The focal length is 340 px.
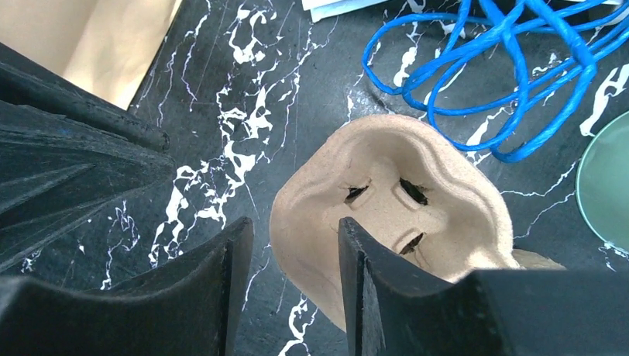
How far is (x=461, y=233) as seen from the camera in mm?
183

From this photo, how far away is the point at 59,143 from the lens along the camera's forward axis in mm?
97

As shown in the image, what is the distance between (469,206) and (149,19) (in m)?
0.251

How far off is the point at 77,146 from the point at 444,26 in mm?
229

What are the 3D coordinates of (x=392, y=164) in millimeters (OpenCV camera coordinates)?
(46, -8, 201)

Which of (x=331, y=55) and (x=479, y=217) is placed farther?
(x=331, y=55)

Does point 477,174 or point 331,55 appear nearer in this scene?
point 477,174

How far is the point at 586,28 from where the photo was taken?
0.179 m

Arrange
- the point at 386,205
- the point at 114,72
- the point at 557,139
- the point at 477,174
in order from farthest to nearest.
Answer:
the point at 114,72
the point at 557,139
the point at 386,205
the point at 477,174

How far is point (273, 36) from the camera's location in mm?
252

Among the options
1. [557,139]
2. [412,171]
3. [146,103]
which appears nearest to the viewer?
[412,171]

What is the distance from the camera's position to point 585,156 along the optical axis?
22.6 centimetres

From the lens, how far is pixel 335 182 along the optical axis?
17.6 cm

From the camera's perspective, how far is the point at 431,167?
0.166 metres

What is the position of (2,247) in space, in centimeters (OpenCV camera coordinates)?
(-10.3, 2.3, 10.9)

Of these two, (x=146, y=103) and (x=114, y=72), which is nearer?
(x=114, y=72)

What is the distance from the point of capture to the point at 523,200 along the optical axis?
23.7 centimetres

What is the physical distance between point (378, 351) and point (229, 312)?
0.055 m

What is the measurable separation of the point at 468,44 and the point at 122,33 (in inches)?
9.00

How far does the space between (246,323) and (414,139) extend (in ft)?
0.696

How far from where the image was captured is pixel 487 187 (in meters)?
0.156

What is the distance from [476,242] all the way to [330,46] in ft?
0.544

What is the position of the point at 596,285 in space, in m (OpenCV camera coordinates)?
(0.028, 0.011, 0.033)
